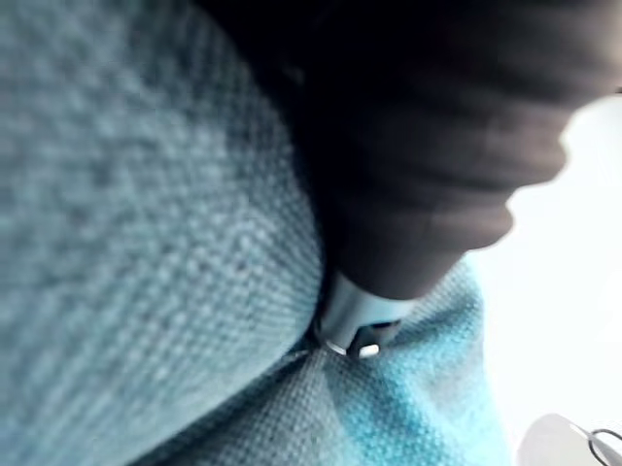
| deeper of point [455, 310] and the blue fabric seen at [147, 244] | Point [455, 310]. |
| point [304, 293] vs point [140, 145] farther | Point [304, 293]. |
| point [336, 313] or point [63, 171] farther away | Point [336, 313]. |
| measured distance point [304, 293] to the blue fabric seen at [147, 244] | 3.6 cm. |
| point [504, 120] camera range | 4.7 cm. |
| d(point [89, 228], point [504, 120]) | 6.2 cm. |
